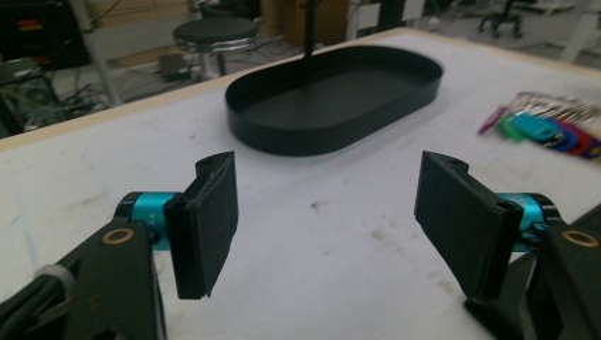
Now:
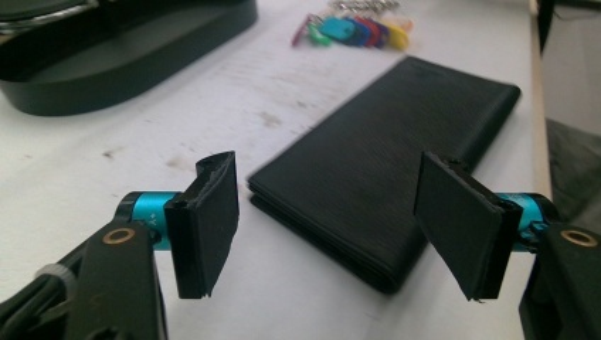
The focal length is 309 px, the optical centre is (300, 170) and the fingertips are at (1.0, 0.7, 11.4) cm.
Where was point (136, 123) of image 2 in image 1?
[336, 180]
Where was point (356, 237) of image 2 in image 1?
out of view
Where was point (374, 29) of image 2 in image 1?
[582, 138]
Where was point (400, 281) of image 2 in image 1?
out of view
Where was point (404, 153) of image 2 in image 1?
out of view
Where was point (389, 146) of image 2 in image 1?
out of view
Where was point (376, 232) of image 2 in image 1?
out of view
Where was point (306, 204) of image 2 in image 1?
out of view
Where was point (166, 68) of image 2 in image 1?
[362, 132]
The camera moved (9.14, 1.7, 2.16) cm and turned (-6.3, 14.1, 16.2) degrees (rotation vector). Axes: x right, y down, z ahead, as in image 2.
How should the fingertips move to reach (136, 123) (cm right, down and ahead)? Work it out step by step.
Same point in image 1: (336, 180)
Lens distortion: small
Corrected for the turn = (336, 180) rotated by (6.3, -14.1, -16.2) degrees = (257, 147)
Parallax in x = 257 − 136 = 121 px
Pixels from centre = 257 − 300 = -43 px
Depth = (focal length × move right − pixels from centre × move ahead) ÷ parallax = (309 × 9.14 − (-43) × 2.16) ÷ 121 = (2824.26 − (-92.88)) ÷ 121 = 2917.14 ÷ 121 = 24.1 cm
Right of the camera = (x − centre x) × depth ÷ focal length = (136 − 300) × 24.1 ÷ 309 = -12.8 cm
Down from the camera = (y − centre y) × depth ÷ focal length = (123 − 170) × 24.1 ÷ 309 = -3.7 cm
From the fingertips = (right, down, depth) − fingertips = (-12.8, -3.7, 24.1) − (1.0, 0.7, 11.4) = (-13.8, -4.4, 12.7) cm
Would the fingertips close on that exact spot? no
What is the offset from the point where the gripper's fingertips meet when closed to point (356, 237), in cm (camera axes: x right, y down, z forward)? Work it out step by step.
Same point in image 1: out of view, so can't triangulate
Depth by eye ≈ 14.1 cm
Right of the camera = (x − centre x) × depth ÷ focal length = (356 − 300) × 14.1 ÷ 309 = 2.6 cm
Down from the camera = (y − centre y) × depth ÷ focal length = (237 − 170) × 14.1 ÷ 309 = 3.1 cm
From the fingertips = (right, down, depth) − fingertips = (2.6, 3.1, 14.1) − (1.0, 0.7, 11.4) = (1.6, 2.4, 2.7) cm
Would the fingertips close on that exact spot? no
